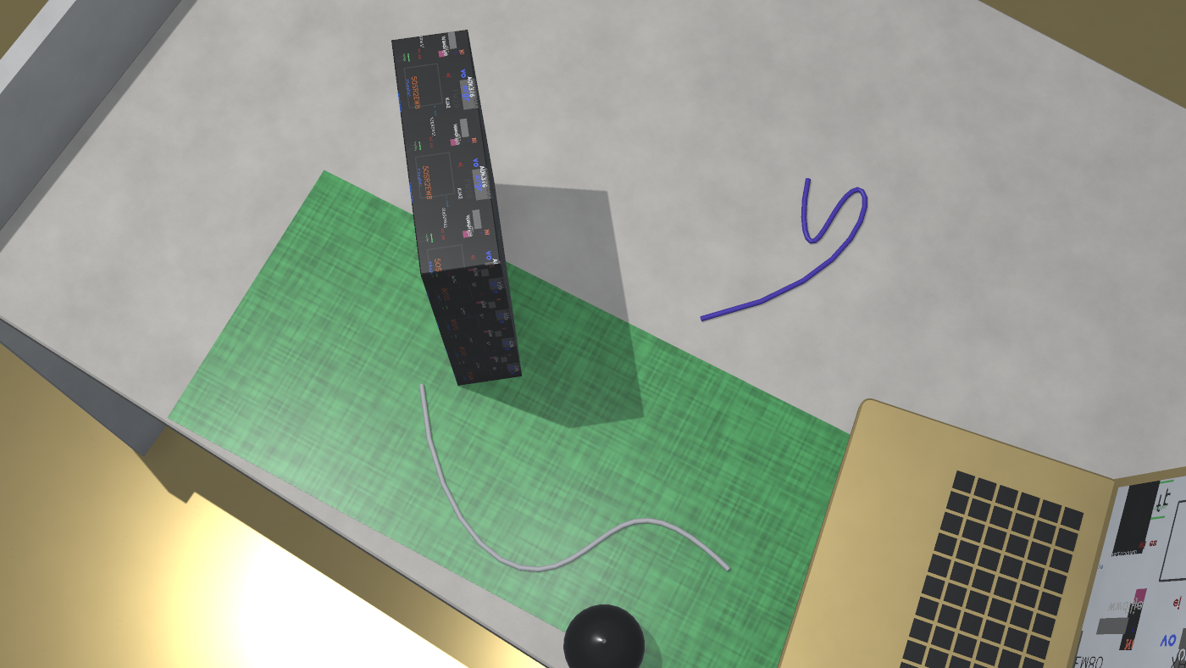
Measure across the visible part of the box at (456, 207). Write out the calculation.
Actual span ≈ 6.0 cm
Endpoints: (413, 214), (496, 202)
Span in the image = √((496 - 413)² + (214 - 202)²) = 84 px
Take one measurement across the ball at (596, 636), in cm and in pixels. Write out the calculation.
Actual span ≈ 6.3 cm
Endpoints: (564, 636), (643, 636)
Span in the image = 643 - 564 = 79 px
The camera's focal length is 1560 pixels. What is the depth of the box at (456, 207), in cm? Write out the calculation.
Depth = focal length · actual span / span in the image = 1560 · 6.0 / 84 = 111.4 cm
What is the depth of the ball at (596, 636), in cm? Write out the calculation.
Depth = focal length · actual span / span in the image = 1560 · 6.3 / 79 = 124.4 cm
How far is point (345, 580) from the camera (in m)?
1.958
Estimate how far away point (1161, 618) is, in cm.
119.3
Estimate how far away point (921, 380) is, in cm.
137.6
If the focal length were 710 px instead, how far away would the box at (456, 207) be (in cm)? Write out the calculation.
Depth = focal length · actual span / span in the image = 710 · 6.0 / 84 = 50.7 cm
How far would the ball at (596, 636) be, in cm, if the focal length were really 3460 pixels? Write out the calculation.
Depth = focal length · actual span / span in the image = 3460 · 6.3 / 79 = 275.9 cm
